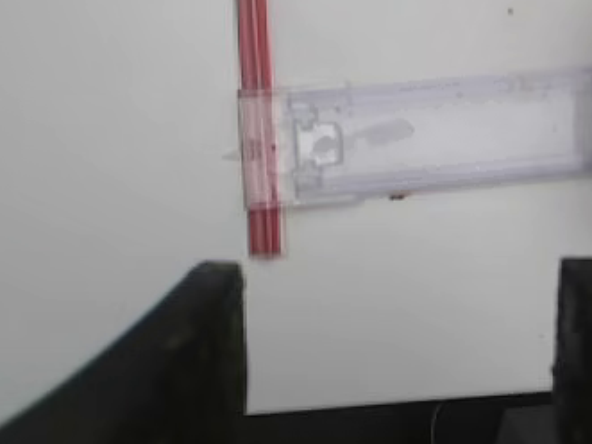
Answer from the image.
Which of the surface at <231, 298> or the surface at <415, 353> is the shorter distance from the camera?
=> the surface at <231, 298>
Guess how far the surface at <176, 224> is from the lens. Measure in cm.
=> 29.2 centimeters
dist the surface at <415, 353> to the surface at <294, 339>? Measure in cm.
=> 3.9 centimeters
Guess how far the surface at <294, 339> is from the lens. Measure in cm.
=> 28.7 centimeters
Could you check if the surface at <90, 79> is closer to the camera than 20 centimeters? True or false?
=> false
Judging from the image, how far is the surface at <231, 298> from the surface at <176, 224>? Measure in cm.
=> 18.3 centimeters
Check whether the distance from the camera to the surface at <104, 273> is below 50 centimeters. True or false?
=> true
